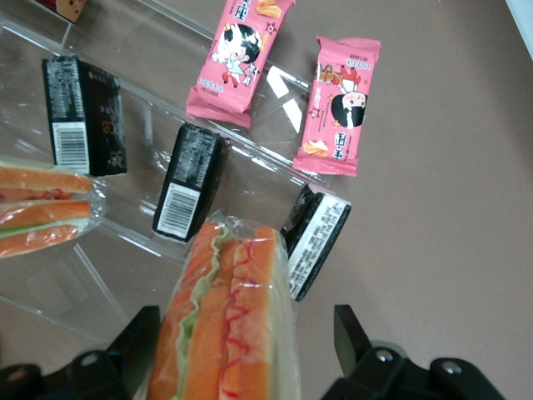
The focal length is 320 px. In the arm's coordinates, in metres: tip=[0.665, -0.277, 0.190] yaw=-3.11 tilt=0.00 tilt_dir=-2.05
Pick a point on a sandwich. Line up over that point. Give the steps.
Sandwich: pixel (228, 321)
Spot straight below the gripper: (250, 310)
Gap right in the picture ~ -0.008 m
Gap up in the picture ~ 0.006 m, ignoring height (the point only appears below the landing spot because of the viewpoint)
Picture right, in the arm's axes = (cos(yaw), sin(yaw)) = (cos(-3.11), sin(-3.11)) = (-1.000, -0.032)
Picture up, in the arm's axes = (-sin(yaw), cos(yaw)) = (0.032, -1.000)
Move = gap right * picture right + gap up * picture up = -0.008 * (-1.000, -0.032) + 0.006 * (0.032, -1.000) = (0.008, -0.006) m
Target = tip + move = (0.665, -0.277) + (0.008, -0.006) = (0.673, -0.283) m
Length of the move = sqrt(0.008**2 + (-0.006)**2) = 0.010 m
Lined up already (within 0.02 m)? 0.010 < 0.02, so yes
